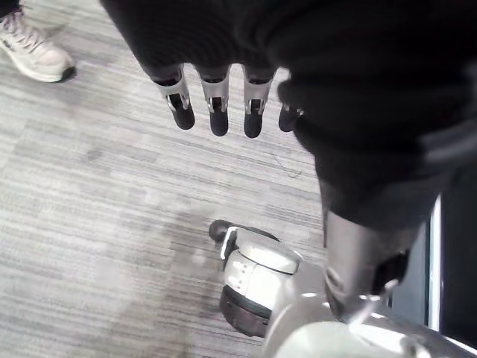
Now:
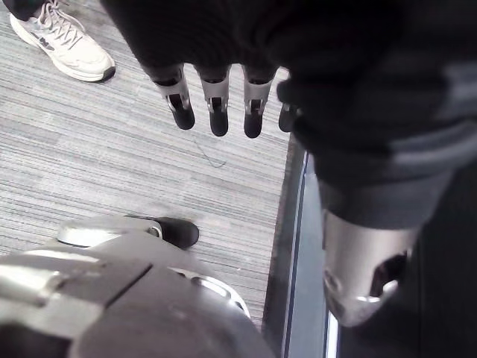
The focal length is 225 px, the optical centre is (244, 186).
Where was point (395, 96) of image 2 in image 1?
on the gripper
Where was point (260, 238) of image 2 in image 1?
hidden
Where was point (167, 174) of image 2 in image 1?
[248, 185]
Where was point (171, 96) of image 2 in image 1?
on the gripper
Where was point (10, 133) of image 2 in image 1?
[117, 155]
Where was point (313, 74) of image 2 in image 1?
on the gripper
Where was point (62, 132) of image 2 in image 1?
[159, 151]
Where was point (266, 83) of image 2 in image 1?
on the gripper
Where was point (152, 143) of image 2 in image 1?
[233, 157]
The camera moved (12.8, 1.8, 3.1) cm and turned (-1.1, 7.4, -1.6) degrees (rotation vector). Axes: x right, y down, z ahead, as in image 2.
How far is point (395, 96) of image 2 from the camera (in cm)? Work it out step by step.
Same point in image 1: it moves with the camera, so can't triangulate
Depth by eye: about 5.0 cm
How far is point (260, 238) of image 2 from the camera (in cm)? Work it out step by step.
Same point in image 1: hidden, so can't triangulate
Depth by eye: about 58.9 cm
